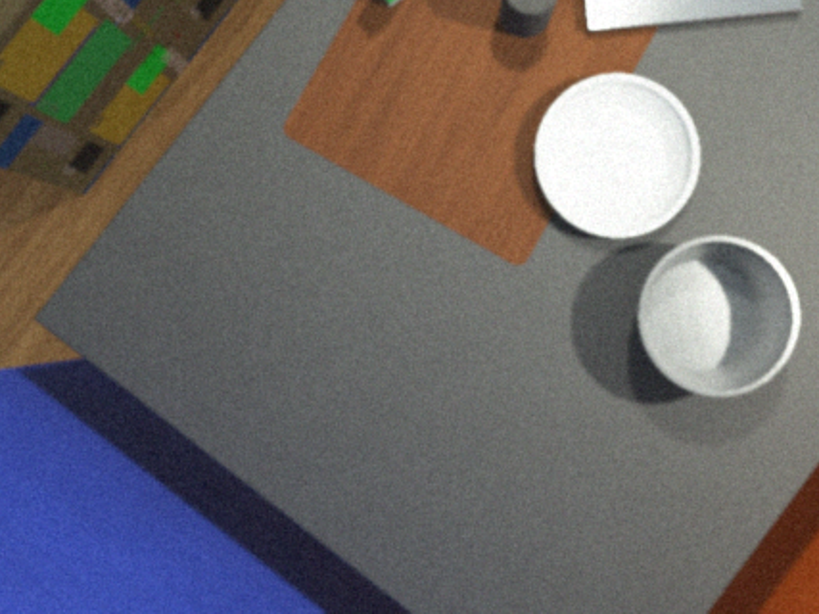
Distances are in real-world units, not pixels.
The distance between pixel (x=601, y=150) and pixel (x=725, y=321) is 17 centimeters.
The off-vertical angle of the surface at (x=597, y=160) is 90 degrees.
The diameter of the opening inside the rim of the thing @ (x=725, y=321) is 11 centimeters.
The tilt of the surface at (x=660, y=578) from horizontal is 0 degrees.
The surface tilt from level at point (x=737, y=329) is 0 degrees.
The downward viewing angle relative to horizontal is 88 degrees.
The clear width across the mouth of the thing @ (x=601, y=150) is 12 centimeters.
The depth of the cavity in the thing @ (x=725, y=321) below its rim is 5 centimeters.
